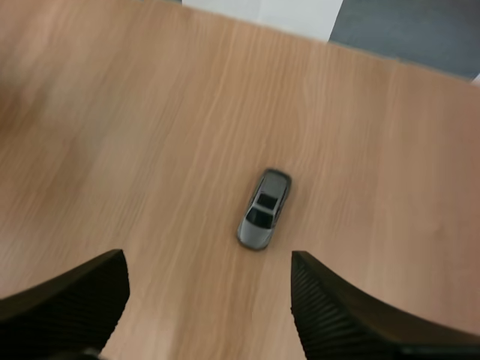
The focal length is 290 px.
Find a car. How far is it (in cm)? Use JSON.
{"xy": [267, 200], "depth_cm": 22.0}
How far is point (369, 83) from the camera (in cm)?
28.6
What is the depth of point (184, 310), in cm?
21.3
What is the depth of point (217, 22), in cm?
29.5
